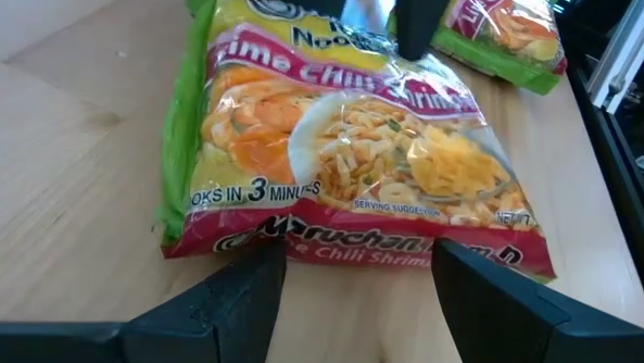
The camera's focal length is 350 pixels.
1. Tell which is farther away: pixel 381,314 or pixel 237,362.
It's pixel 381,314.
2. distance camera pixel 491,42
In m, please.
Around 0.226 m.
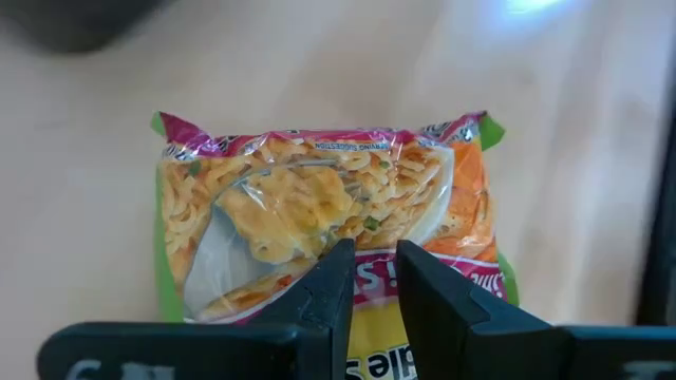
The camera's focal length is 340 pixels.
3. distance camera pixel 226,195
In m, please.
Around 0.110 m.
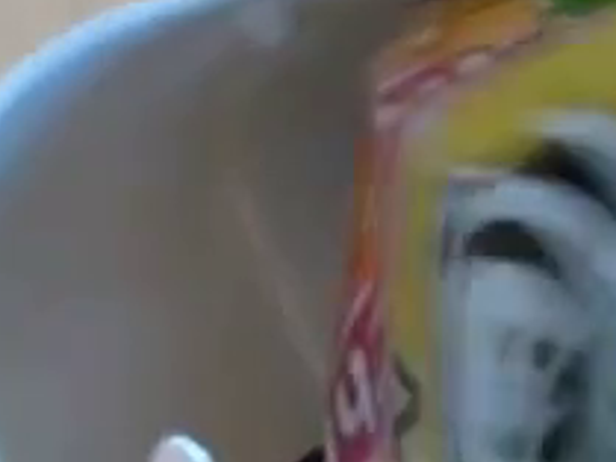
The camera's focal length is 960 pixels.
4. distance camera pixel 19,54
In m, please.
Around 0.147 m.
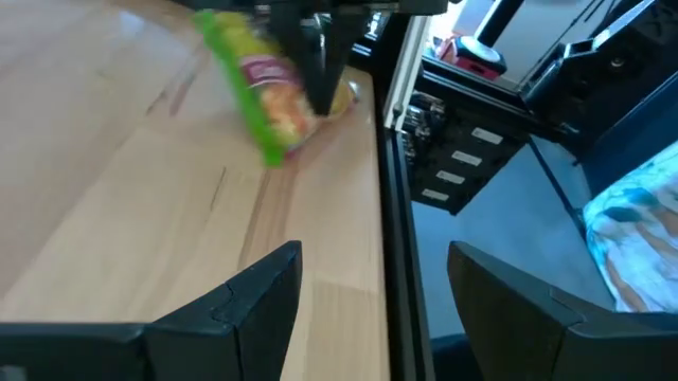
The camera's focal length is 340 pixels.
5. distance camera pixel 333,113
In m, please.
Around 0.329 m.
